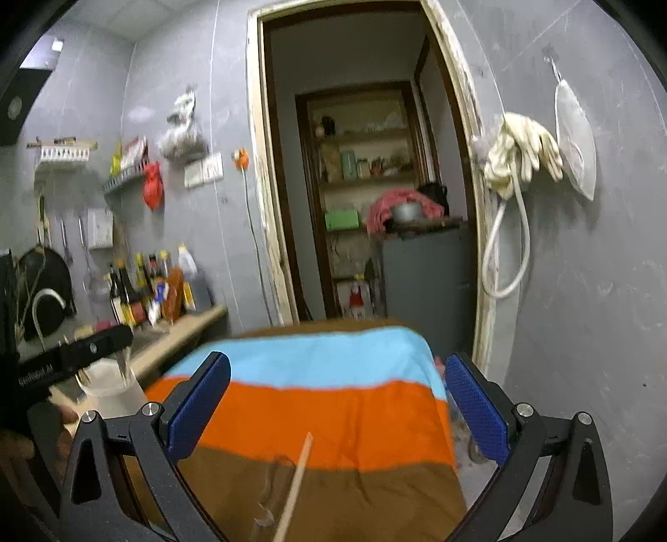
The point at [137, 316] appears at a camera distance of 0.7 m.
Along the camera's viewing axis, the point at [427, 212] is 1.5 m out.
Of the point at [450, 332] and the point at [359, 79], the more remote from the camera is the point at [359, 79].
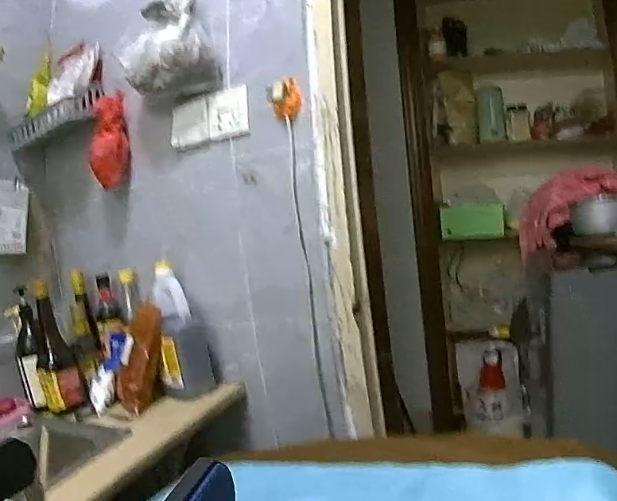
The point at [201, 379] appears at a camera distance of 0.9 m.
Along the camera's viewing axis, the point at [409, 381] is 2.1 m out.
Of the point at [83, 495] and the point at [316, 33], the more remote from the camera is the point at [316, 33].
